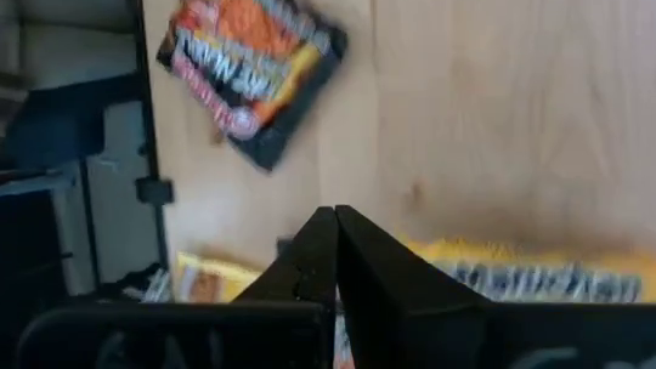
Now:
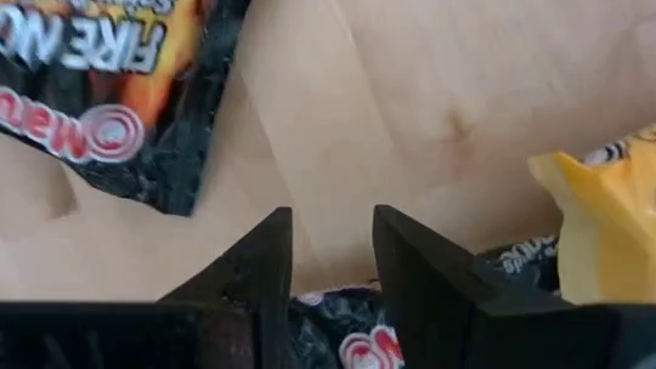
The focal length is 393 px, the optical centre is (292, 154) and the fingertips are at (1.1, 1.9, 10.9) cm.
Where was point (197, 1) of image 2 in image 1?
[299, 76]
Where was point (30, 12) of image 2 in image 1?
[226, 56]
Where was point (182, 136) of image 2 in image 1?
[272, 137]
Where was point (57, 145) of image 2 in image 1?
[219, 119]
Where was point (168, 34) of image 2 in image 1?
[281, 87]
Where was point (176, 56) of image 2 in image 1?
[282, 99]
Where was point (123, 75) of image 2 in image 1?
[254, 100]
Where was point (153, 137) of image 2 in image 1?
[258, 133]
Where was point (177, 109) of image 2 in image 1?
[274, 124]
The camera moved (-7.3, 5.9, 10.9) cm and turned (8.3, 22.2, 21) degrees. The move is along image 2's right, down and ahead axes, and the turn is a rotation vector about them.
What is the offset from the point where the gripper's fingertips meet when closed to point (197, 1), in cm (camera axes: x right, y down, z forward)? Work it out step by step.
Same point in image 1: (299, 76)
Lens distortion: small
Without the rotation = (299, 76) rotated by (-8.3, -22.2, -21) degrees = (124, 161)
Shift in y = 161 − 1 = 160 px
Pixels from centre = 161 − 154 = 7 px
Depth = (focal length × move down − pixels from centre × move ahead) / shift = (393 × 5.9 − 7 × 10.9) / 160 = (2318.7 − 76.3) / 160 = 2242.4 / 160 = 14.0 cm
Right of the camera = (x − centre x) × depth / focal length = (197 − 292) × 14.0 / 393 = -3.4 cm
Down from the camera = (y − centre y) × depth / focal length = (1 − 154) × 14.0 / 393 = -5.5 cm
Offset = (right, down, depth) − fingertips = (-3.4, -5.5, 14.0) − (1.1, 1.9, 10.9) = (-4.5, -7.4, 3.1) cm
Between the fingers? no
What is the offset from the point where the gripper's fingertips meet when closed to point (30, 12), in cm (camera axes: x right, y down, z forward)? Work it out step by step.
Same point in image 1: (226, 56)
Lens distortion: small
Without the rotation = (226, 56) rotated by (-8.3, -22.2, -21) degrees = (29, 168)
Shift in y = 168 − 12 = 156 px
Pixels from centre = 168 − 154 = 14 px
Depth = (focal length × move down − pixels from centre × move ahead) / shift = (393 × 5.9 − 14 × 10.9) / 156 = (2318.7 − 152.6) / 156 = 2166.1 / 156 = 13.9 cm
Right of the camera ≈ -9.4 cm
Down from the camera ≈ -5.1 cm
Offset = (right, down, depth) − fingertips = (-9.4, -5.1, 13.9) − (1.1, 1.9, 10.9) = (-10.5, -7.0, 3.0) cm
Between the fingers? no
